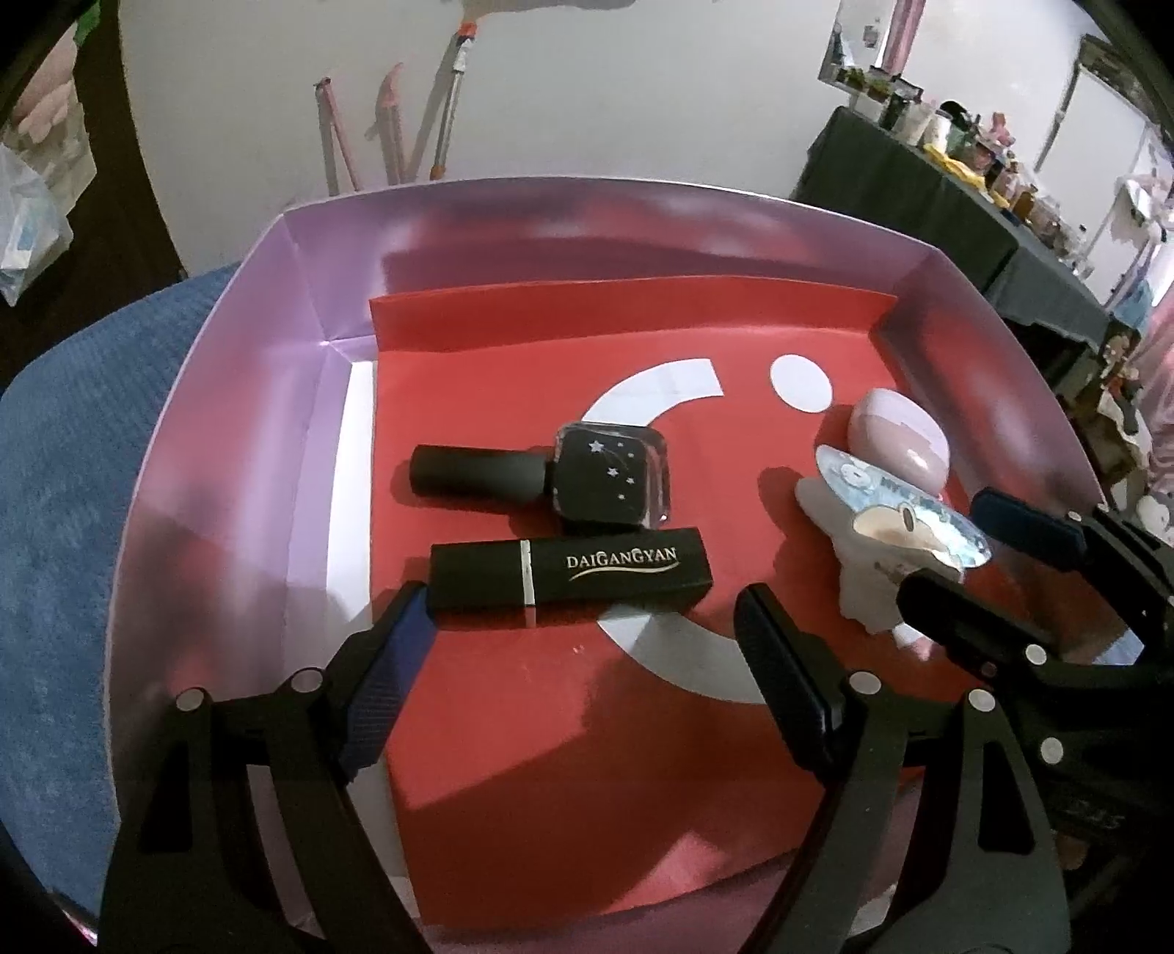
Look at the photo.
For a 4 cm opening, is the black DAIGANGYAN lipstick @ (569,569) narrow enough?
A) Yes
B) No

A

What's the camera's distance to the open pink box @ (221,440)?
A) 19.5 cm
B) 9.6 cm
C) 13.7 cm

B

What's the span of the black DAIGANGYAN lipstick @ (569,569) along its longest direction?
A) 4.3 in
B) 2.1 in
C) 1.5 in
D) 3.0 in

D

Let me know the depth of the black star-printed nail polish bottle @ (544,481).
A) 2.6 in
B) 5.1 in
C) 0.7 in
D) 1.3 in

B

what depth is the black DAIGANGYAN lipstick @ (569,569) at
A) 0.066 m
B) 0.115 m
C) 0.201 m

B

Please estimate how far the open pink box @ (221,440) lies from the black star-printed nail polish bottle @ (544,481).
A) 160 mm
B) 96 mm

B

